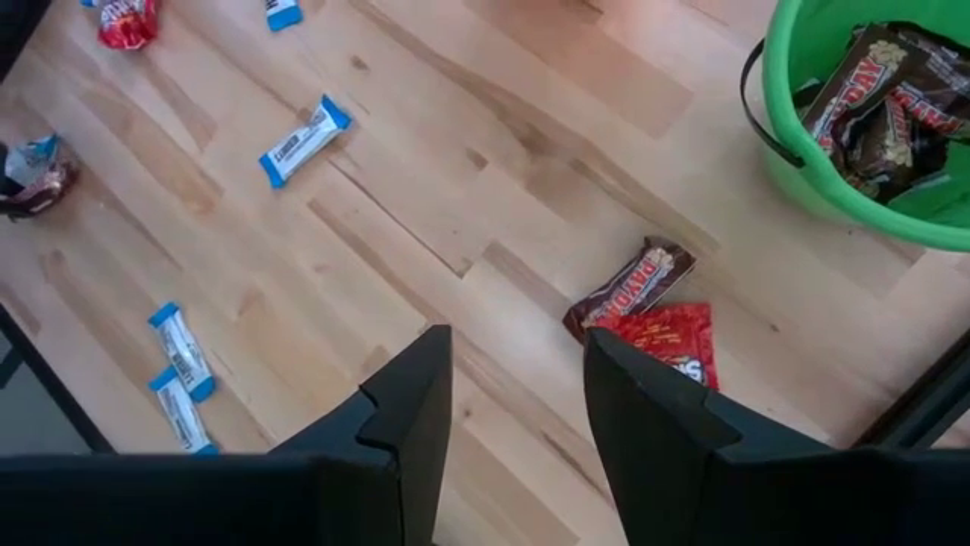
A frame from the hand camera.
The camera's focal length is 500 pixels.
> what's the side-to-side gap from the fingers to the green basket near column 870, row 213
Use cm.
right 15.8
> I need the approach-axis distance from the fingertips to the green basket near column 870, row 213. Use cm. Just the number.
11.2
